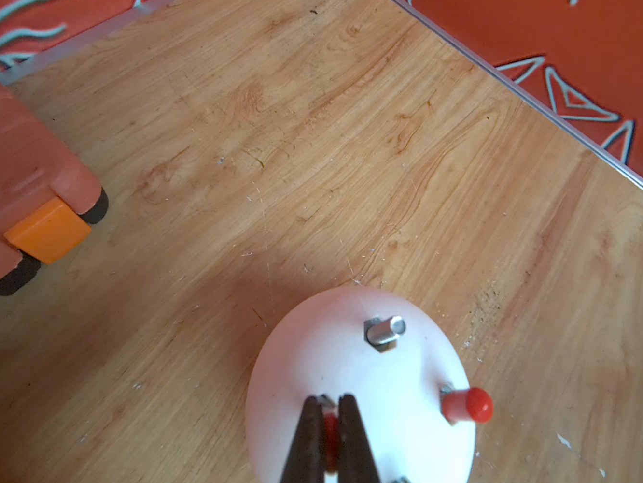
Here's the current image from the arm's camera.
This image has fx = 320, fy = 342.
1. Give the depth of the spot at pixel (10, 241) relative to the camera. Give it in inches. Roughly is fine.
8 inches from the camera.
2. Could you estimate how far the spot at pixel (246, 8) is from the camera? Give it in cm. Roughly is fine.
I'd say 36 centimetres.
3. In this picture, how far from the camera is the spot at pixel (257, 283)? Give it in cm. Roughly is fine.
About 26 centimetres from the camera.
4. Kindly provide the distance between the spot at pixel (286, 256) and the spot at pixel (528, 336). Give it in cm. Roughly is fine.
22 centimetres
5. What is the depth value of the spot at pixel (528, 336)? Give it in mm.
280 millimetres.
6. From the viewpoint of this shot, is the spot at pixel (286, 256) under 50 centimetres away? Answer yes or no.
Yes.
